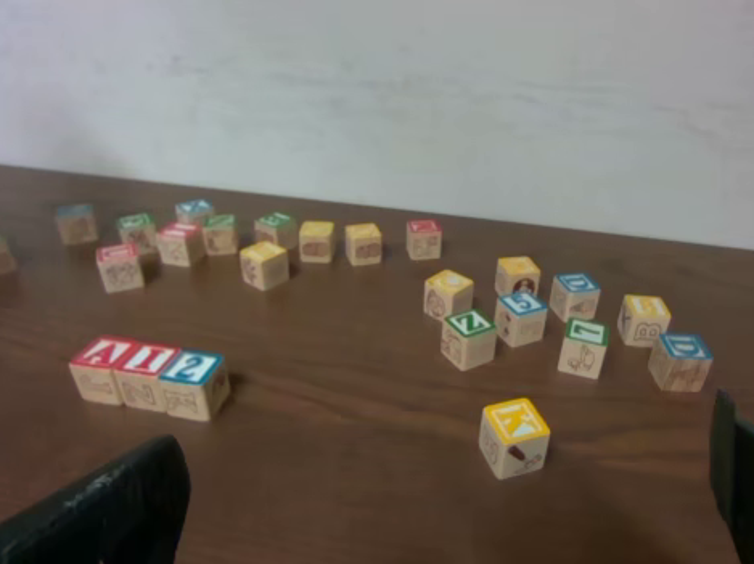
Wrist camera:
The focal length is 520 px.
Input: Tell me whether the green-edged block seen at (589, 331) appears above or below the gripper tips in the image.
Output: The green-edged block seen at (589, 331) appears above the gripper tips in the image.
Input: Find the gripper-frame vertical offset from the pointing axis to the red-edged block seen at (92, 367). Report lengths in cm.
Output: The gripper should go 10.7 cm down.
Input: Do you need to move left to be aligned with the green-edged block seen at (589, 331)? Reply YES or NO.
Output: NO
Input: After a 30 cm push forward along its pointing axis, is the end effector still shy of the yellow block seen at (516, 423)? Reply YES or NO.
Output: NO
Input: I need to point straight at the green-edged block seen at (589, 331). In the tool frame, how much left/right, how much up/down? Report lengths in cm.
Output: You'd move 10.8 cm right and 11.6 cm down.
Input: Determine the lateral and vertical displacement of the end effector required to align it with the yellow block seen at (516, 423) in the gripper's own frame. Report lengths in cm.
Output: You'd move 4.4 cm right and 12.3 cm down.
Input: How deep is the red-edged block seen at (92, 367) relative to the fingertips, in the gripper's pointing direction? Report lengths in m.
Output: 0.198 m along the approach axis.
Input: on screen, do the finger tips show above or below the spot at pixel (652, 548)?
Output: In the picture, the finger tips are above the spot at pixel (652, 548).
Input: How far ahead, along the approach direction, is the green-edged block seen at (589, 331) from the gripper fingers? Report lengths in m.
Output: 0.262 m.
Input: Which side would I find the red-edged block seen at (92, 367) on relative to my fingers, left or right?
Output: Left, as far as I can tell.
